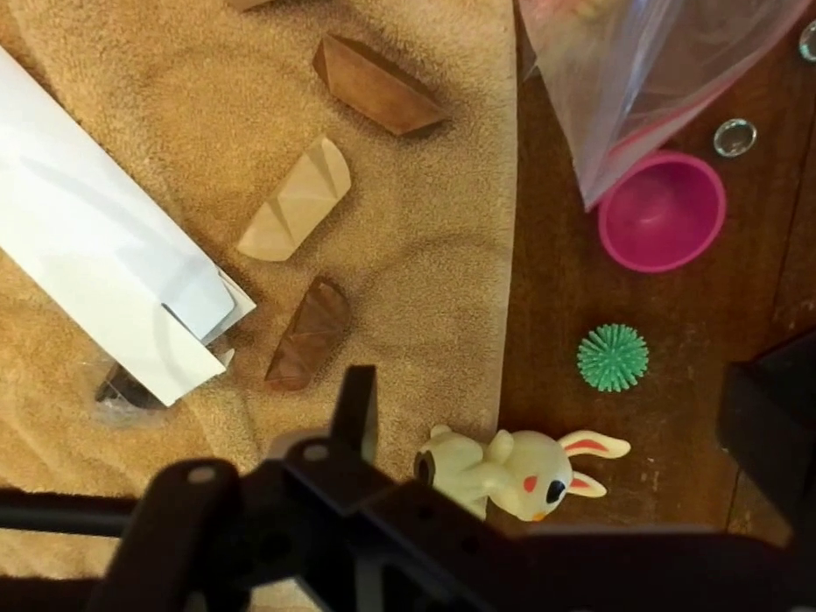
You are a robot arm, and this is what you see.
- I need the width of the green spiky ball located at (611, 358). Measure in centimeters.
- 4.0 cm
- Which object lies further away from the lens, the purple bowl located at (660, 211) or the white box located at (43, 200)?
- the purple bowl
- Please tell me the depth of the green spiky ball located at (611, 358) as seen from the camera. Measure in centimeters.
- 35.5 cm
